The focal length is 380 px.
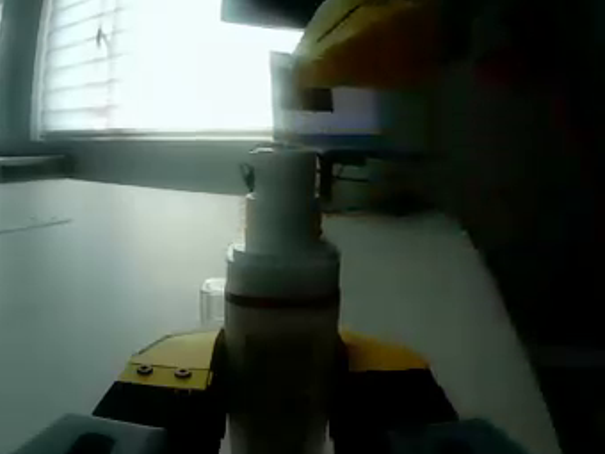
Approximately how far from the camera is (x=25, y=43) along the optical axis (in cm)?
168.6

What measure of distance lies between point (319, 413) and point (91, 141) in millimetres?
1870

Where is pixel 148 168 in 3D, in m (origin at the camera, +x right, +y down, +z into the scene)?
(-0.656, -0.240, 1.508)

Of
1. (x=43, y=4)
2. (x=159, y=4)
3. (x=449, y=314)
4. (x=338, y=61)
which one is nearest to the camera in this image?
(x=338, y=61)

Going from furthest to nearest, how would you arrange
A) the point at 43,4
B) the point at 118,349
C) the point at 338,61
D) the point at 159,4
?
1. the point at 43,4
2. the point at 159,4
3. the point at 118,349
4. the point at 338,61

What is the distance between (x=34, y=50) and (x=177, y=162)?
133.6 centimetres

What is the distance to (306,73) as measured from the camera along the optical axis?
10.7cm

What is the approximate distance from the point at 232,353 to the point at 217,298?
13.2 centimetres

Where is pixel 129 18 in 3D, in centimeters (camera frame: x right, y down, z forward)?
(-81.2, -96.5, 144.7)

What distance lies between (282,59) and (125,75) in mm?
1001

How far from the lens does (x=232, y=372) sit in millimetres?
94

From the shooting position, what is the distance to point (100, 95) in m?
1.563

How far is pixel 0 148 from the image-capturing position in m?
1.866

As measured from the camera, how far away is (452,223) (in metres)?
0.604

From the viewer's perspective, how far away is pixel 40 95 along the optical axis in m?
1.712

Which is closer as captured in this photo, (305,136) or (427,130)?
(305,136)

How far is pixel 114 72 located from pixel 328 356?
6.028 feet

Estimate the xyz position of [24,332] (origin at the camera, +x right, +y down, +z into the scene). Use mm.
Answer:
(-170, 75, 184)

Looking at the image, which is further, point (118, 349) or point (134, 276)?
point (134, 276)

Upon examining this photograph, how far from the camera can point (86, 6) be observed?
4.994 ft

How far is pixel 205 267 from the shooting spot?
36.0 cm

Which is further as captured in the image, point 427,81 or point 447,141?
point 447,141

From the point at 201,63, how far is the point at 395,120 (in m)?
0.811
